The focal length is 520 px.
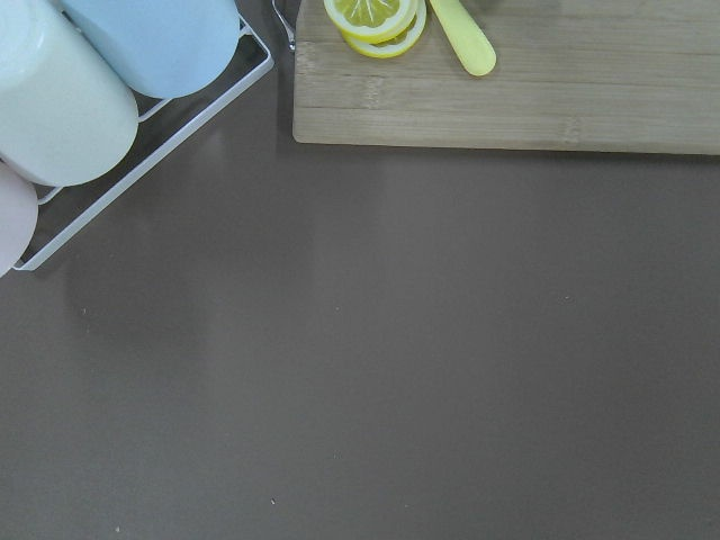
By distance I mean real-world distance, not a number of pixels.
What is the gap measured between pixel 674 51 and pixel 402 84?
185 millimetres

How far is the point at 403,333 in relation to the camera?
1.192 feet

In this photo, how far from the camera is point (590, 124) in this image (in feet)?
1.144

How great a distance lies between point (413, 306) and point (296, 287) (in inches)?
3.24

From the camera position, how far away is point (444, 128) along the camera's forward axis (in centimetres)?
34.8

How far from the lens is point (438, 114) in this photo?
13.69 inches

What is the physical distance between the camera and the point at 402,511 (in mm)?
364

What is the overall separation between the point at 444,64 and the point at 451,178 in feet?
0.245

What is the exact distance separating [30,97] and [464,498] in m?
0.347

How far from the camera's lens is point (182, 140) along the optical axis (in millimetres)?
362

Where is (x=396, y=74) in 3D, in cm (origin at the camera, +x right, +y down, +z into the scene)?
(2.4, -13.2, 34.8)

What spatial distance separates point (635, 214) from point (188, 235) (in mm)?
311

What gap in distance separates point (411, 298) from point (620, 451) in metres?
0.180

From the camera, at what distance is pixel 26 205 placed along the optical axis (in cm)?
27.3

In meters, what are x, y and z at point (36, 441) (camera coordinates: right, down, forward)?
(-0.227, 0.118, 0.365)

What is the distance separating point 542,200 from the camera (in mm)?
363

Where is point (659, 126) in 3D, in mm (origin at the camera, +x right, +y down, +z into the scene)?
(200, -98, 349)

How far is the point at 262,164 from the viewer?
364 millimetres
